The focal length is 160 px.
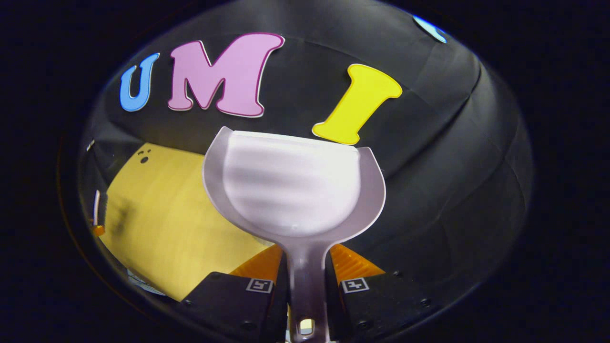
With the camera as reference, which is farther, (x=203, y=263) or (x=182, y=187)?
(x=182, y=187)

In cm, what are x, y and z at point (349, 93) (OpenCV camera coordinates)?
(8.9, -19.1, 26.4)

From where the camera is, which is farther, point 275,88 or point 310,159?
point 275,88

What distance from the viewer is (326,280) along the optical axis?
7.9 centimetres

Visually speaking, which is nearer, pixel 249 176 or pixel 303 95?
pixel 249 176

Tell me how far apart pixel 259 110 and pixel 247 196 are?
252 millimetres

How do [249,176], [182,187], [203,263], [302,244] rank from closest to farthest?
[302,244], [249,176], [203,263], [182,187]

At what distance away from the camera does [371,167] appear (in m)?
0.188

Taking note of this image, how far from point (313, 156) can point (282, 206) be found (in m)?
0.082

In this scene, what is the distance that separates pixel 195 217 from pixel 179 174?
0.197 metres

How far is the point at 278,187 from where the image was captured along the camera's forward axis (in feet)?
0.575

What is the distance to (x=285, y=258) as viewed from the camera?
103mm

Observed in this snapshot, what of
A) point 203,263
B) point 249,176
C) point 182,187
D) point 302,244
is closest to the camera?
point 302,244

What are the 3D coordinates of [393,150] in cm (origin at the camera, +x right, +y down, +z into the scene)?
(25.1, -8.1, 38.0)

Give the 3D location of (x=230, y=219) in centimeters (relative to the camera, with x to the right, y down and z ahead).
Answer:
(-6.9, 4.6, 12.1)

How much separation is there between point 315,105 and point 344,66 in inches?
4.73

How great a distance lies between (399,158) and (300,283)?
1.489 ft

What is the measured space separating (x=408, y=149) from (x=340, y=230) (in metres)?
0.375

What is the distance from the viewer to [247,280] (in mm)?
63

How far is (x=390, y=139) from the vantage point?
353 mm

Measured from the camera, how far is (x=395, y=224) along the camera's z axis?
466 mm

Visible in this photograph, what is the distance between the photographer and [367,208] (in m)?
0.160

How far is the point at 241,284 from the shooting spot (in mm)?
58
